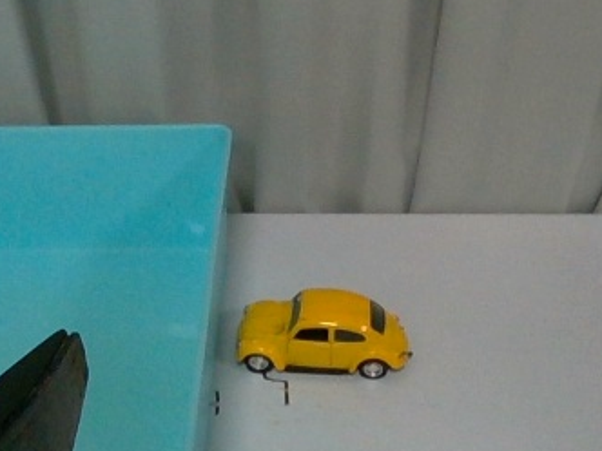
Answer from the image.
| real distance the spot at (590, 312) to the yellow beetle toy at (325, 334) | 203mm |
| the yellow beetle toy at (325, 334)/the spot at (590, 312) closer to camera | The yellow beetle toy at (325, 334) |
| sensor-to-turquoise bin at (46, 143) distance | 502mm |
| farther-by the spot at (428, 214) vs the spot at (372, 383) | 151mm |
| the spot at (358, 270) depth | 541mm |
